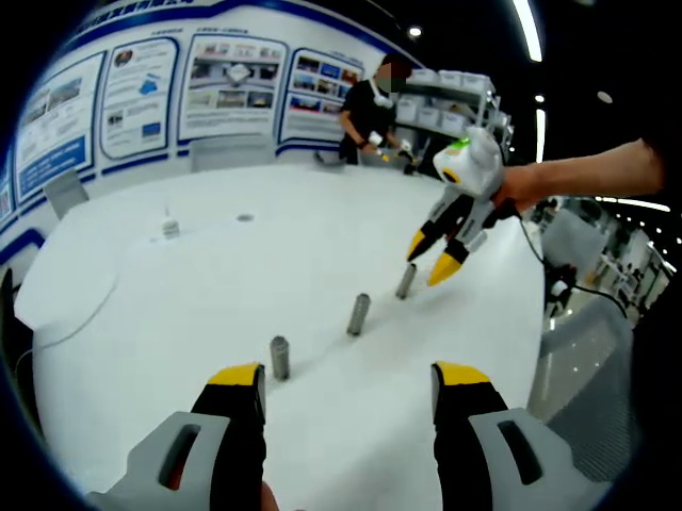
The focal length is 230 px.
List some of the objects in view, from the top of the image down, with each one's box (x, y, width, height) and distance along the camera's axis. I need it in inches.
1. blue white poster: [279, 49, 84, 94], 73.9 in
2. white storage bin: [407, 69, 32, 15], 75.1 in
3. white storage bin: [396, 97, 23, 25], 87.6 in
4. white storage bin: [418, 106, 23, 22], 84.3 in
5. white storage bin: [441, 112, 30, 25], 75.9 in
6. gray mesh chair: [190, 134, 85, 38], 32.1 in
7. metal cylinder: [395, 263, 22, 37], 12.3 in
8. metal cylinder: [347, 293, 24, 43], 8.9 in
9. metal cylinder: [270, 336, 20, 45], 6.2 in

